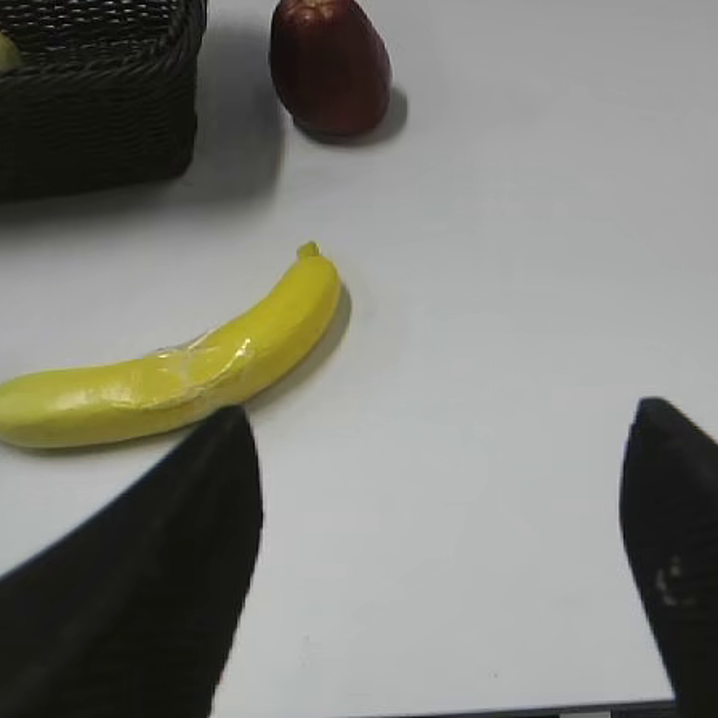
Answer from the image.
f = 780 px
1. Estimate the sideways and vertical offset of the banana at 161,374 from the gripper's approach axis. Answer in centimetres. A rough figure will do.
left 13cm and down 11cm
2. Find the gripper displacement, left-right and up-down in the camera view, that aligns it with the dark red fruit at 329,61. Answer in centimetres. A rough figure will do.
left 6cm and up 1cm
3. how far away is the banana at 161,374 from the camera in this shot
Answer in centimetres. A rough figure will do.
~37cm
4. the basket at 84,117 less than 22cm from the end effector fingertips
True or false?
false
